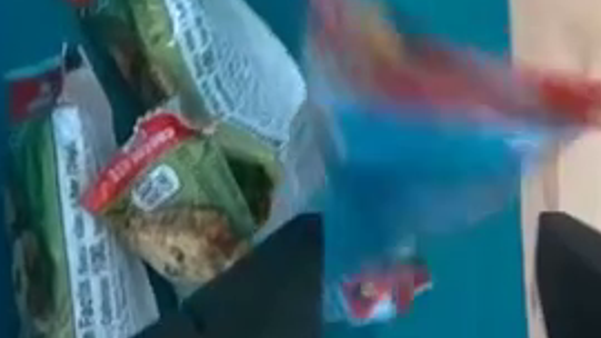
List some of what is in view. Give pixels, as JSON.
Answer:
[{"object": "blue-and-red wrapped granola bar", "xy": [441, 125]}]

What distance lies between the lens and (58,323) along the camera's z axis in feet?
0.564

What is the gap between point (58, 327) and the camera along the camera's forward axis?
6.77 inches

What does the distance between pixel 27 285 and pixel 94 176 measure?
0.096ft

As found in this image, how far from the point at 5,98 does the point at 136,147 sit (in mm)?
35

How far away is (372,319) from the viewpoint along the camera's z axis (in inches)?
8.45

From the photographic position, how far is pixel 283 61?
0.203 m

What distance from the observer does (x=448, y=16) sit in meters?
0.201

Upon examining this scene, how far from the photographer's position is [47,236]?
0.564 feet

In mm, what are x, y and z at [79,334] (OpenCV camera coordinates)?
(-50, 37, 173)

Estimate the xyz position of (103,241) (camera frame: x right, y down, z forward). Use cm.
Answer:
(-4.5, 1.6, 17.5)

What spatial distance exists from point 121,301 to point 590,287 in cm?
12.4

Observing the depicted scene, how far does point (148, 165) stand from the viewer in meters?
0.169

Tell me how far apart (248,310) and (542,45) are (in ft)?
0.728

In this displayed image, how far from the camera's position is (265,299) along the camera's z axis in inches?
3.07
